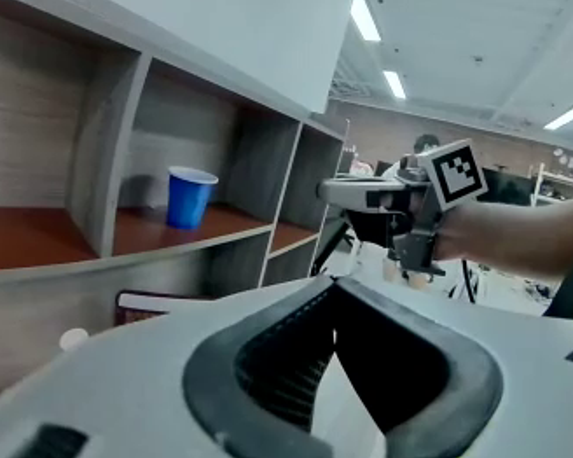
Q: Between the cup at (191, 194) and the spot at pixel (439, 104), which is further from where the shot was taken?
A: spot at pixel (439, 104)
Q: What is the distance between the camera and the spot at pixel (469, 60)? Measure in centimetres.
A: 234.3
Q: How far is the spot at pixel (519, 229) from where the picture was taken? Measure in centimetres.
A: 24.2
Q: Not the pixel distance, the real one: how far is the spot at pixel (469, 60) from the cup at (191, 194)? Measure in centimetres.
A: 370.3
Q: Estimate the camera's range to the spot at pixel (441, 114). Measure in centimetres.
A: 392.8
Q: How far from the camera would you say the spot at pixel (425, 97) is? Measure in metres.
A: 4.010
